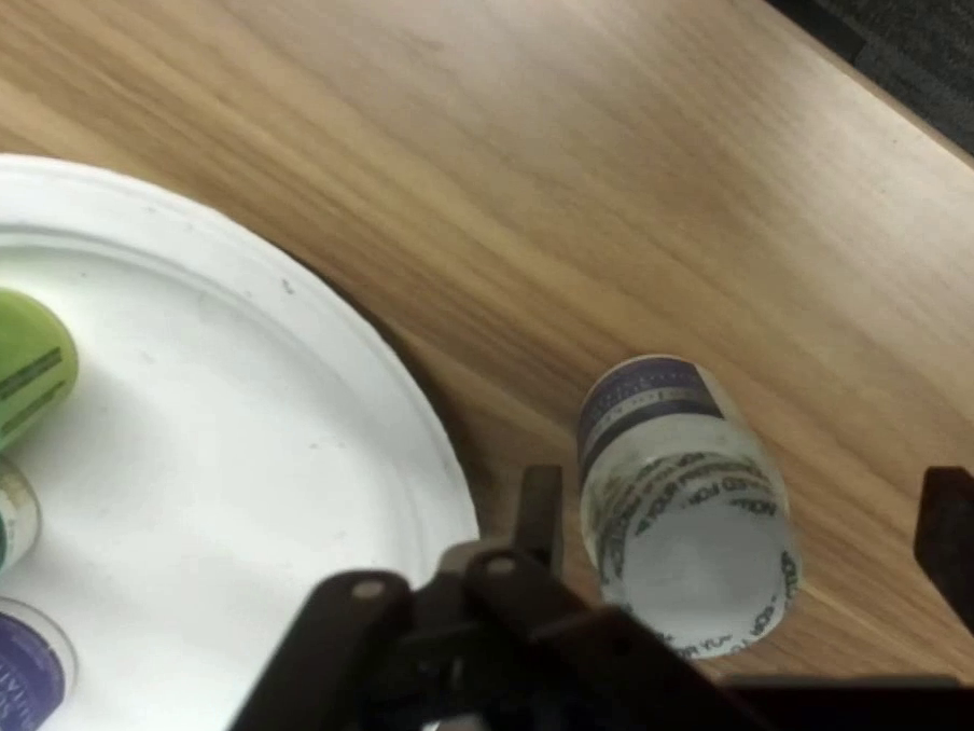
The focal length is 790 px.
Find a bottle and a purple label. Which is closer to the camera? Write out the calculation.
Bottle: pixel (683, 488), depth ≈ 15.0 cm
Purple label: pixel (654, 386), depth ≈ 19.4 cm
Compare the depths: 15.0 < 19.4
Closer: bottle
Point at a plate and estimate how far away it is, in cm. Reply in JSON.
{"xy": [242, 470], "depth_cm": 23.1}
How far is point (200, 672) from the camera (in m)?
0.252
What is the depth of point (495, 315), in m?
0.222
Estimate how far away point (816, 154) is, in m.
0.212
